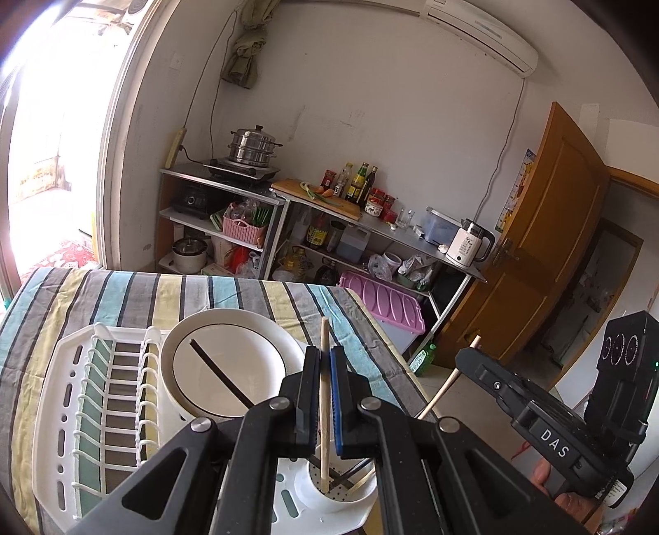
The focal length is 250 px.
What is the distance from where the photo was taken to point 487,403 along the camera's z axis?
143.3cm

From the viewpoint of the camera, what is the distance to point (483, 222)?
1.467m

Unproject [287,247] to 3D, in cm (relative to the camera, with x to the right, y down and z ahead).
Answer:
(-23.7, -24.9, 152.8)

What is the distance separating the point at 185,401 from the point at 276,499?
0.444 ft

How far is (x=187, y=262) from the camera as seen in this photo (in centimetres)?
134.0

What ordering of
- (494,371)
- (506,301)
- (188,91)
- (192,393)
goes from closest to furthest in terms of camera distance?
1. (494,371)
2. (192,393)
3. (188,91)
4. (506,301)

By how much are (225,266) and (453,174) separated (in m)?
1.568

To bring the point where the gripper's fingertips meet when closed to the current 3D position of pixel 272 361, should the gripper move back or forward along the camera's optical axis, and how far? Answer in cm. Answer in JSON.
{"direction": "forward", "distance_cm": 13.2}

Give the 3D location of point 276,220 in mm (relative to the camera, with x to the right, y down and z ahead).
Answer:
(-237, -322, 1168)

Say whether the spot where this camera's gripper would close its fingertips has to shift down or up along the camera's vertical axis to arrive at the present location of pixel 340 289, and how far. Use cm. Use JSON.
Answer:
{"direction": "up", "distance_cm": 3.1}

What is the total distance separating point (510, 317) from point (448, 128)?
4.286ft

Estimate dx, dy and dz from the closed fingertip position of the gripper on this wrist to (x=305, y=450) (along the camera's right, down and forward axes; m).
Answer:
(-0.006, 0.018, -0.061)

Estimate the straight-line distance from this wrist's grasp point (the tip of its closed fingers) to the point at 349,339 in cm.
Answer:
33.1

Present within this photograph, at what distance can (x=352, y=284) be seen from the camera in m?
1.470

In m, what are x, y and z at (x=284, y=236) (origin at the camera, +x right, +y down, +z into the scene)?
(-0.228, -0.286, 1.358)

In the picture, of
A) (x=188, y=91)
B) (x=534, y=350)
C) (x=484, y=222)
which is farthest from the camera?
(x=534, y=350)

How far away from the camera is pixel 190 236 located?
1415 millimetres

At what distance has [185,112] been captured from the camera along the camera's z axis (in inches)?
37.31

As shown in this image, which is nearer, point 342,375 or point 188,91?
point 342,375

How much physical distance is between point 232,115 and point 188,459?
5.826 feet

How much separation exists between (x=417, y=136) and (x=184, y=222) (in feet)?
4.750

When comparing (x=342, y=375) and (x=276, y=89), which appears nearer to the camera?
(x=342, y=375)

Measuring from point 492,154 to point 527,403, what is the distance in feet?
5.800

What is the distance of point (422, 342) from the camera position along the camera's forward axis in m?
1.438

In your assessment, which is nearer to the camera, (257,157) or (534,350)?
(257,157)

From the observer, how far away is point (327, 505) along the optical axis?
162 millimetres

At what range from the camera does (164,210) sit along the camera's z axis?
47.41 inches
